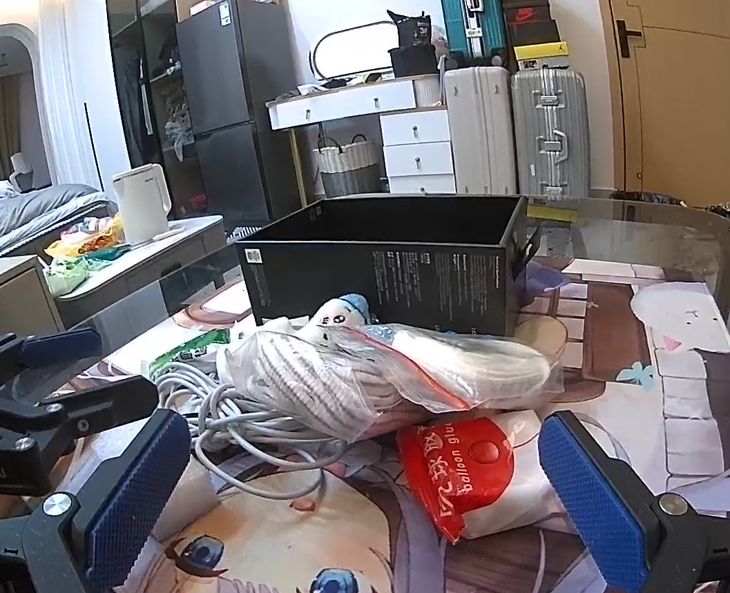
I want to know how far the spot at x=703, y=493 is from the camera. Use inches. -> 4.8 inches
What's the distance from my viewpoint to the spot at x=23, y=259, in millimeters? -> 624 millimeters
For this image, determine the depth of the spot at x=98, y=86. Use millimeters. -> 2591 millimeters
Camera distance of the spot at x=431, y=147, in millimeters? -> 1955 millimeters
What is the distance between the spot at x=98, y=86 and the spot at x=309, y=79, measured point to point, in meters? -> 1.814 meters
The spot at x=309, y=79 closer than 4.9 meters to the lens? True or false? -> True
